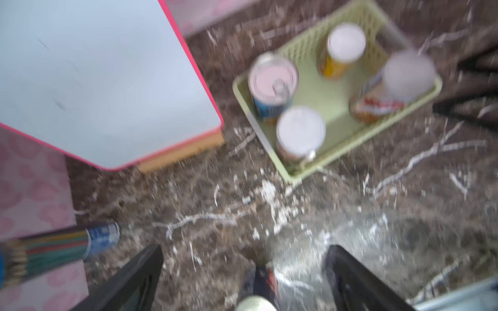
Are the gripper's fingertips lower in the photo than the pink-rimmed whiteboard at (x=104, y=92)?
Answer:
Yes.
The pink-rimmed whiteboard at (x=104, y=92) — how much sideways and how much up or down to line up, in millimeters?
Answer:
Correction is 187 mm left and 53 mm up.
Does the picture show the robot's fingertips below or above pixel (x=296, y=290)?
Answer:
In the picture, the robot's fingertips are above pixel (x=296, y=290).
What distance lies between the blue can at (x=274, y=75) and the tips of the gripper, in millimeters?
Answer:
279 mm, roughly.
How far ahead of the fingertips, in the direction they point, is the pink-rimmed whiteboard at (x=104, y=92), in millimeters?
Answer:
184 mm ahead.
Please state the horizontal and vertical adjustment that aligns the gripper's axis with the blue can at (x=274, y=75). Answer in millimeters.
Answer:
Move the gripper 53 mm right and 68 mm up.
